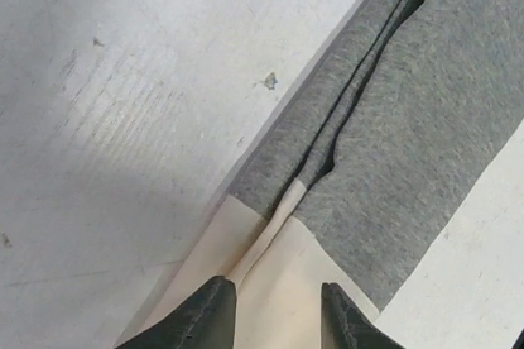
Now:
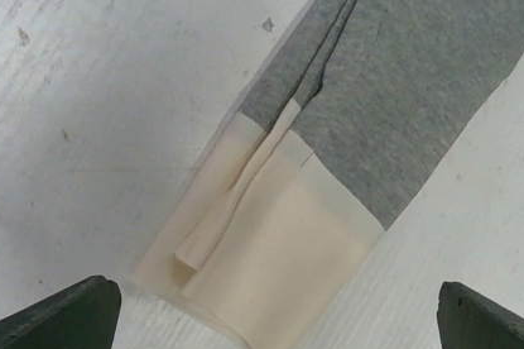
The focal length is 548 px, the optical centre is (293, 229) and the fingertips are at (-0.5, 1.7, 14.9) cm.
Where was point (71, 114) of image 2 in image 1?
[13, 212]
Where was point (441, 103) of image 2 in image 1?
[451, 173]
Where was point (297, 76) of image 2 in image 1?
[303, 150]
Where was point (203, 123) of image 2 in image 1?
[186, 206]
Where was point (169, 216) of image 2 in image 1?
[143, 324]
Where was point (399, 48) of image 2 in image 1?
[417, 114]
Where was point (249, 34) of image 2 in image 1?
[247, 94]
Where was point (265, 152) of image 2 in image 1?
[264, 244]
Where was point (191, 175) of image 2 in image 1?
[170, 269]
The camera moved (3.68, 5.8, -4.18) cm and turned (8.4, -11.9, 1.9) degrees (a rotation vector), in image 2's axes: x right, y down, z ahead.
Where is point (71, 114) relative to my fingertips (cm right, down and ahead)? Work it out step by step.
In image 1: (13, 212)
Lens distortion: small
Without the rotation = (13, 212) rotated by (-8.4, 11.9, -1.9) degrees = (144, 298)
Disparity in y = 298 − 114 = 184 px
Pixels from centre = 298 − 229 = 69 px
Depth = (focal length × move down − pixels from centre × move ahead) / disparity = (548 × 5.8 − 69 × (-4.18)) / 184 = (3178.4 − (-288.42)) / 184 = 3466.82 / 184 = 18.8 cm
Right of the camera = (x − centre x) × depth / focal length = (71 − 293) × 18.8 / 548 = -7.6 cm
Down from the camera = (y − centre y) × depth / focal length = (114 − 229) × 18.8 / 548 = -3.9 cm
Offset = (right, down, depth) − fingertips = (-7.6, -3.9, 18.8) − (-0.5, 1.7, 14.9) = (-7.1, -5.6, 3.9) cm
Is that point where the fingertips would close? no
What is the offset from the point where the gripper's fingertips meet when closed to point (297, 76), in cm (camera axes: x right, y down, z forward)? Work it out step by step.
In image 1: (303, 150)
Lens distortion: small
Without the rotation = (303, 150) rotated by (-8.4, 11.9, -1.9) degrees = (417, 228)
Disparity in y = 228 − 76 = 152 px
Pixels from centre = 228 − 229 = -1 px
Depth = (focal length × move down − pixels from centre × move ahead) / disparity = (548 × 5.8 − (-1) × (-4.18)) / 152 = (3178.4 − 4.18) / 152 = 3174.22 / 152 = 20.9 cm
Right of the camera = (x − centre x) × depth / focal length = (297 − 293) × 20.9 / 548 = 0.2 cm
Down from the camera = (y − centre y) × depth / focal length = (76 − 229) × 20.9 / 548 = -5.8 cm
Offset = (right, down, depth) − fingertips = (0.2, -5.8, 20.9) − (-0.5, 1.7, 14.9) = (0.7, -7.5, 6.0) cm
Is that point where the fingertips would close? no
